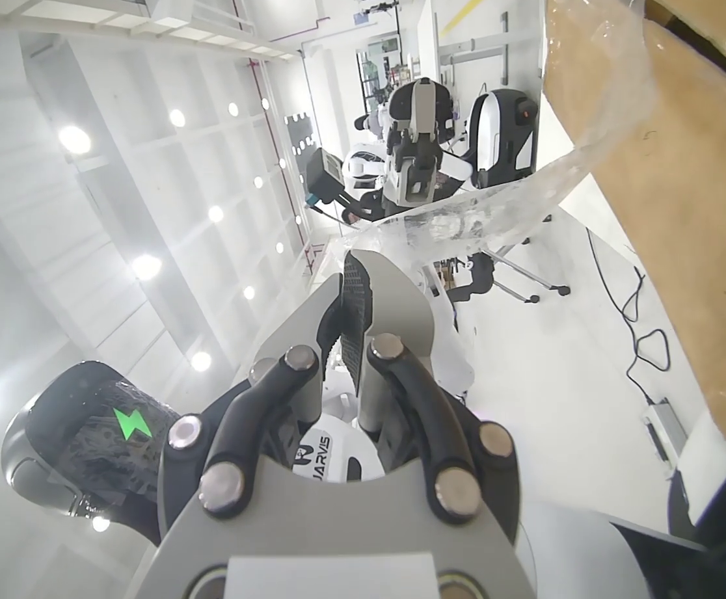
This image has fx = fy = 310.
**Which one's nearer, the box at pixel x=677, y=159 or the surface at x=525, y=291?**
box at pixel x=677, y=159

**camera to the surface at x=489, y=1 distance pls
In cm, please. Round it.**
222

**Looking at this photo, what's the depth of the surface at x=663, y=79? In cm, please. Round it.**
13

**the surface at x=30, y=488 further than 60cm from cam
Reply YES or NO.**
NO

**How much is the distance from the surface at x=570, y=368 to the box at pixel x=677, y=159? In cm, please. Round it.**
208

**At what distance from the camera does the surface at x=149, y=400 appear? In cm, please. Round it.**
45

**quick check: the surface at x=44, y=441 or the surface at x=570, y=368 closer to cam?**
surface at x=44, y=441

